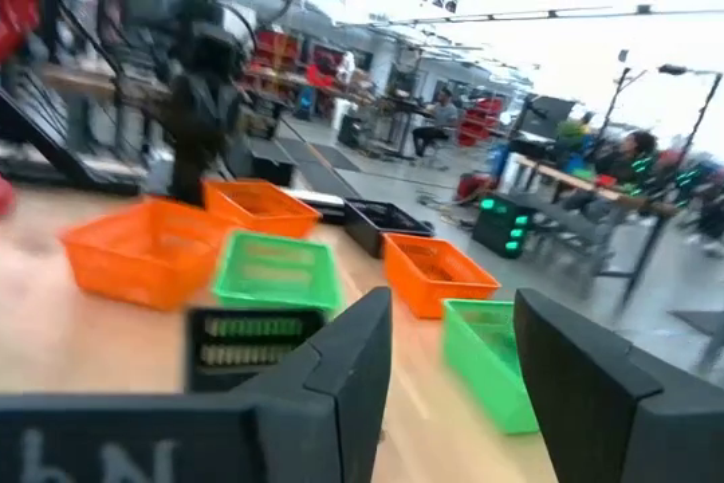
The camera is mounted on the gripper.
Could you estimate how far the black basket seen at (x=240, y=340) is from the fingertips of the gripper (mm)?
287 millimeters.
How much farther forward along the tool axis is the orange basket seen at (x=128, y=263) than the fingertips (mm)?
260 millimeters.
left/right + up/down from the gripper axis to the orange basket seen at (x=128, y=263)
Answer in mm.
Left by 266 millimeters, down by 99 millimeters.
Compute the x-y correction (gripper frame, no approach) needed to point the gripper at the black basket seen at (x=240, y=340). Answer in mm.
Left by 147 millimeters, down by 142 millimeters.
